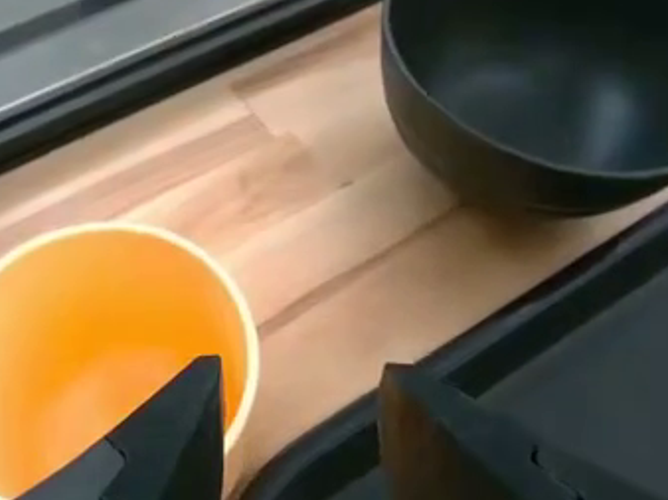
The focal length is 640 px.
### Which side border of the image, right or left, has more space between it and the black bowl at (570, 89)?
left

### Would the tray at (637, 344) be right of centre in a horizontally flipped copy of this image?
no

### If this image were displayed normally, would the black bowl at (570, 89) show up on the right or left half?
right

